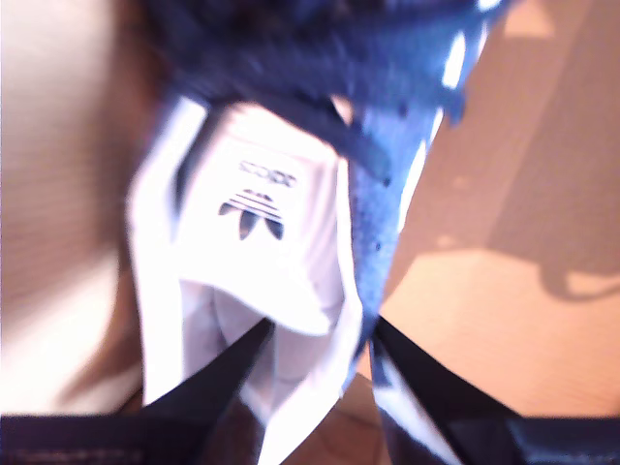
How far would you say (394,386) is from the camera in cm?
10.1

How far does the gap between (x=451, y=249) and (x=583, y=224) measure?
0.158 feet

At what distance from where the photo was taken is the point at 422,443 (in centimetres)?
8.6

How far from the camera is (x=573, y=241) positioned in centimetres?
16.9

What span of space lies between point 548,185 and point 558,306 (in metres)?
0.051

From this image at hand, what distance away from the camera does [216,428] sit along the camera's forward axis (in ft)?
0.253

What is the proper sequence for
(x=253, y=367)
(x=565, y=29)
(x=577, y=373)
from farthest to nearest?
1. (x=577, y=373)
2. (x=565, y=29)
3. (x=253, y=367)

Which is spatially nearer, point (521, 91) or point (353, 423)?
point (521, 91)

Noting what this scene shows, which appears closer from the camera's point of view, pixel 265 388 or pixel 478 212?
pixel 265 388

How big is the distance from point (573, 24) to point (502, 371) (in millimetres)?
139

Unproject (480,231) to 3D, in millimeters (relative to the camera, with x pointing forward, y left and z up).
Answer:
(177, -66, 1)

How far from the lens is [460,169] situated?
0.558 feet

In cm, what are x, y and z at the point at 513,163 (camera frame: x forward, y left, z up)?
(16.4, -7.4, 2.6)

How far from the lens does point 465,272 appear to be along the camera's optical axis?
0.604ft

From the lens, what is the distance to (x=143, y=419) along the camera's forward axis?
0.188 ft

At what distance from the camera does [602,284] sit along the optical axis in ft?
0.565

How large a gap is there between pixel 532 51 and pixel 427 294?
3.96 inches
